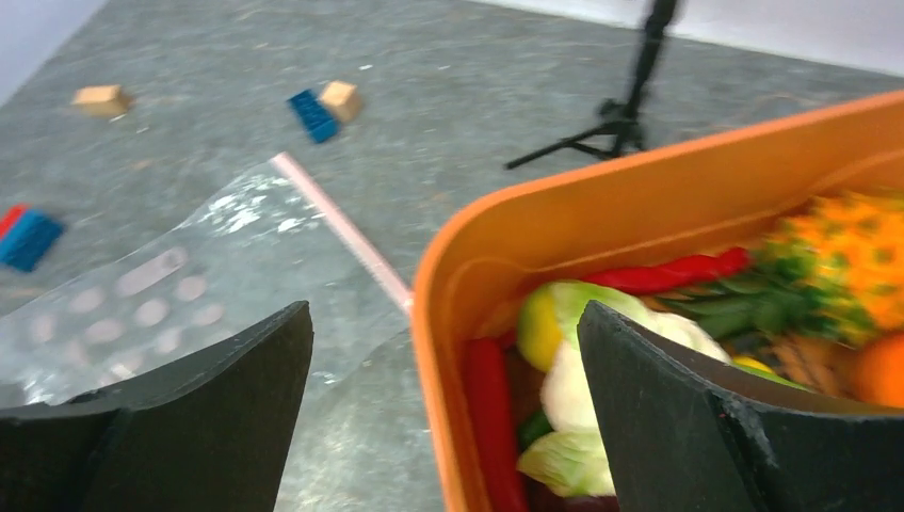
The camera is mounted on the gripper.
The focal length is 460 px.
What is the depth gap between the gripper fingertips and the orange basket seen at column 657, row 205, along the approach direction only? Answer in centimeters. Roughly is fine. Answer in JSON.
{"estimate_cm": 14}
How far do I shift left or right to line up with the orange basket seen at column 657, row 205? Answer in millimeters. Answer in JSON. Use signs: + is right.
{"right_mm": 141}
